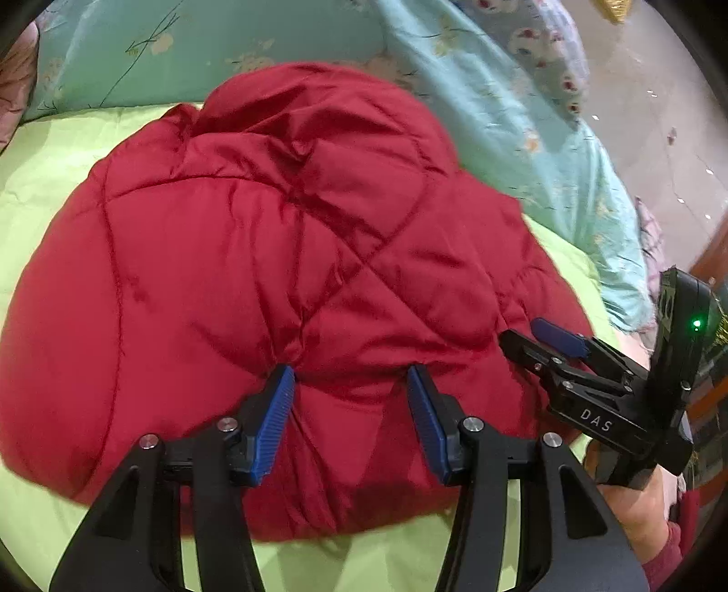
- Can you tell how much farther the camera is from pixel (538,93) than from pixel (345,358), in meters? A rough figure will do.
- 0.21 meters
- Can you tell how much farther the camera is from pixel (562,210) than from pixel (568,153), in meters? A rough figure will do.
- 0.09 meters
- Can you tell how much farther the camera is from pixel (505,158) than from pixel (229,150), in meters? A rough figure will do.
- 0.25 meters
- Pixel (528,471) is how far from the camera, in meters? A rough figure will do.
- 0.06 meters
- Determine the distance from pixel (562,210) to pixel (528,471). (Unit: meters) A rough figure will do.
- 0.69 meters
